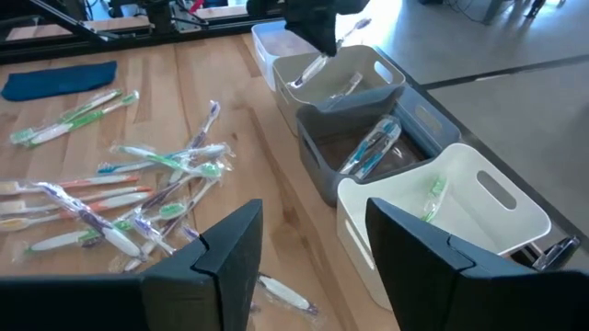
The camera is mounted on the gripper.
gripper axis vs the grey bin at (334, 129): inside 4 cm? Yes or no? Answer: No
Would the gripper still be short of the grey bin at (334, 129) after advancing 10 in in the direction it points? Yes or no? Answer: Yes
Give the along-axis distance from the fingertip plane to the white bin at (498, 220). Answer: About 0.218 m, forward only.
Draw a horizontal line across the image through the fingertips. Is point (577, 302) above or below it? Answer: In the image, point (577, 302) is below the fingertips.
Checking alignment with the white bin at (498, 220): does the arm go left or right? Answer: Confirmed: right.
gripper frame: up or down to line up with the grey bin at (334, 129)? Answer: Move down.
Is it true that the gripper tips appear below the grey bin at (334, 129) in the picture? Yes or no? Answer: Yes.
